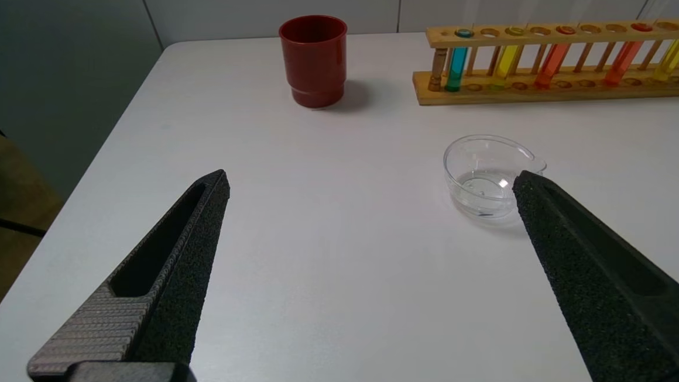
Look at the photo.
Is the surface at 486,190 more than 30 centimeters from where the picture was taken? yes
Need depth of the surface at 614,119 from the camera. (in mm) 457 millimeters
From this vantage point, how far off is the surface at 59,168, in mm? 905 millimeters
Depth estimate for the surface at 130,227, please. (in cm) 36.4 centimeters
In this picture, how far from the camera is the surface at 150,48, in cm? 66.4 centimeters
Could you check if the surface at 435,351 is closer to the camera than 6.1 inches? no
